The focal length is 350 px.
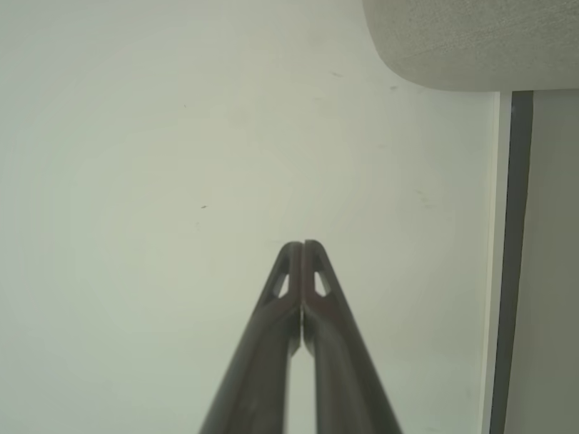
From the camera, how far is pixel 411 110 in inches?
21.71

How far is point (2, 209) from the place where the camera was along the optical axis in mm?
563

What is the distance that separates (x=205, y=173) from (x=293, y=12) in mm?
273

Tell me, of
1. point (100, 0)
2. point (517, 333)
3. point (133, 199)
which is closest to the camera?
point (100, 0)

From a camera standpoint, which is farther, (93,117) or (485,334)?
(485,334)

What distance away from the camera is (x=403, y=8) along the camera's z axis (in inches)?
11.52

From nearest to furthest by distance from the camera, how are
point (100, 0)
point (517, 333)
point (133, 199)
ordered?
point (100, 0) → point (133, 199) → point (517, 333)

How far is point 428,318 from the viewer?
688 mm

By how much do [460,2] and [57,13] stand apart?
51.9 cm

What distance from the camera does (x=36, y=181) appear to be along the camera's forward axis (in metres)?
0.55

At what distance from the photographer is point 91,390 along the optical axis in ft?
2.25

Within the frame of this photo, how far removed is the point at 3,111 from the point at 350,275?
0.60m

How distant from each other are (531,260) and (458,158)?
0.803 feet

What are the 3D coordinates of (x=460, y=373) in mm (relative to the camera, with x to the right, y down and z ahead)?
(376, 345, 742)

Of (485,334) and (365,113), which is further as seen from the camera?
(485,334)

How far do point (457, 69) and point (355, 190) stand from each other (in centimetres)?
30.4

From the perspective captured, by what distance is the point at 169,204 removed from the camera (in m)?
0.58

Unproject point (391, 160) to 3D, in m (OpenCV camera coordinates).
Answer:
(0.173, -0.094, 0.576)

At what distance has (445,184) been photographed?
1.959 feet

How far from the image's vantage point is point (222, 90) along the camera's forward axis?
1.728 feet

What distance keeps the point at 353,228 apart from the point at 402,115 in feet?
0.68

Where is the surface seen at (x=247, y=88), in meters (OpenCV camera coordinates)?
(-0.062, -0.193, 0.528)

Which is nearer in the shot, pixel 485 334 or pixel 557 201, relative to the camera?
pixel 557 201
